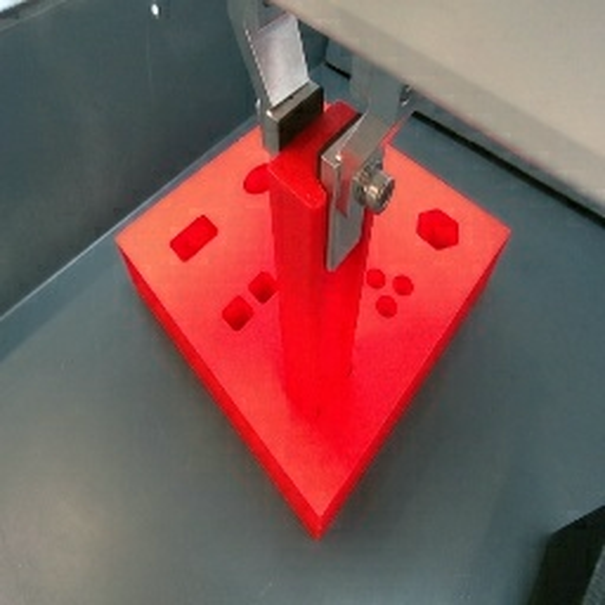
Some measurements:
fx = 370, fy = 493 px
[request] Estimate the camera's range to the surface at (x=532, y=575). Answer in cm. Leave out the unit.
[reply] 22.8
[request] How far does the camera sit from the surface at (x=50, y=296) (cm)? Leave out the unit.
[reply] 33.5
[request] How far away from the viewer does the surface at (x=381, y=459) sit (cm)? Leave out the unit.
[reply] 26.3
[request] distance from camera to the surface at (x=36, y=265) (cm)? Leave out the unit.
[reply] 33.4
[request] For this image, is the surface at (x=582, y=220) less than 80 cm away from the camera? Answer yes or no.
[reply] yes
[request] Please give distance of the surface at (x=381, y=459) from the surface at (x=350, y=284). Answer in cm. Leave out the unit.
[reply] 13.4
